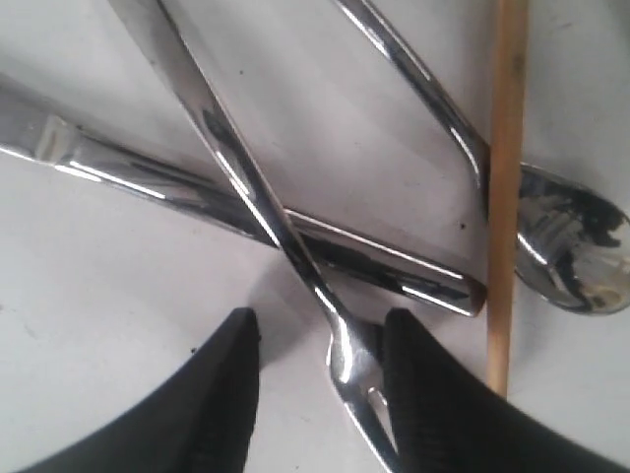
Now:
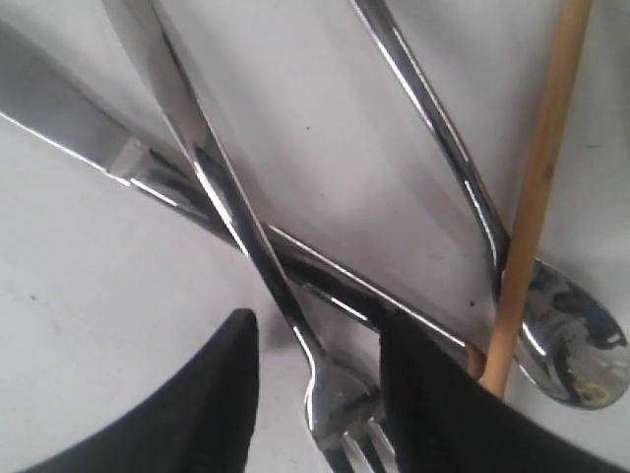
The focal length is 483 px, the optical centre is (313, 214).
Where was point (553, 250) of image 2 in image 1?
[542, 151]
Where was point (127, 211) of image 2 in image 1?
[70, 201]
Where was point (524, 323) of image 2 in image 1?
[519, 235]
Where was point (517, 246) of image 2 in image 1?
[498, 154]
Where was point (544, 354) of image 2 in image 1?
[546, 263]
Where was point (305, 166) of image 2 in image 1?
[250, 113]
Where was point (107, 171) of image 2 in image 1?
[37, 158]
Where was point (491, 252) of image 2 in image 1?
[472, 166]
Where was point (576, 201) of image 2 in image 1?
[558, 92]
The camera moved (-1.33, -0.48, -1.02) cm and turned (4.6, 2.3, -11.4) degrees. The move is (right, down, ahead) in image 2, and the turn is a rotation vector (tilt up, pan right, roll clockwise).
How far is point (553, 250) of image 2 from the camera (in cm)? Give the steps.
In image 1: (542, 151)
Lens distortion: small
Corrected for the turn = (542, 151) rotated by (-4.6, -2.3, 11.4) degrees = (522, 234)
Shift in x = 522 − 553 = -31 px
Pixels from centre = 522 − 313 = 209 px
Depth = (focal length × move right − pixels from centre × move ahead) / shift = (483 × (-1.33) − 209 × (-1.02)) / (-31) = (-642.39 − (-213.18)) / (-31) = -429.21 / (-31) = 13.8 cm
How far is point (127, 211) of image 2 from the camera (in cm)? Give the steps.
In image 1: (70, 201)
Lens distortion: small
Corrected for the turn = (70, 201) rotated by (-4.6, -2.3, 11.4) degrees = (50, 189)
Shift in x = 50 − 127 = -77 px
Pixels from centre = 50 − 313 = -263 px
Depth = (focal length × move right − pixels from centre × move ahead) / shift = (483 × (-1.33) − (-263) × (-1.02)) / (-77) = (-642.39 − 268.26) / (-77) = -910.65 / (-77) = 11.8 cm
